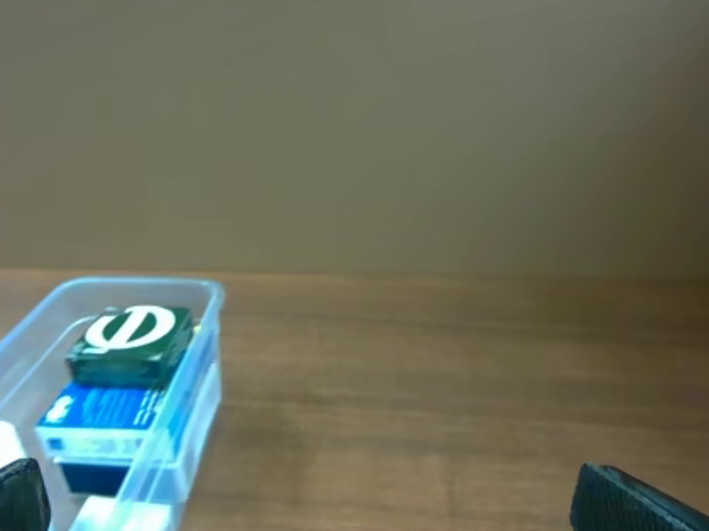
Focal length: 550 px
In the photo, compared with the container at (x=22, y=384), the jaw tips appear lower.
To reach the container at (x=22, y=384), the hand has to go left.
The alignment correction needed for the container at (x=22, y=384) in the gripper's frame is 208 mm left and 145 mm down.
